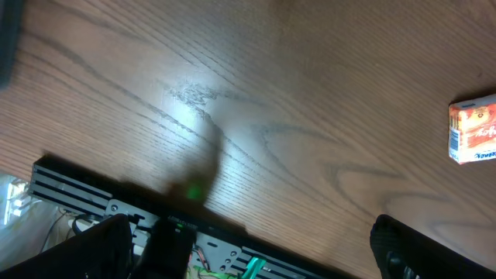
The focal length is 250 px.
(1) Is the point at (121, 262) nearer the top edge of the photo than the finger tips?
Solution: No.
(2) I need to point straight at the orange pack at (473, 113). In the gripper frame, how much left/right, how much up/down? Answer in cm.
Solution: 24.8 cm right, 2.3 cm down.
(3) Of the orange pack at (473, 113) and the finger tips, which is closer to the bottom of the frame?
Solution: The finger tips.
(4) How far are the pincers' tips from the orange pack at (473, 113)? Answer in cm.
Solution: 31.4 cm.
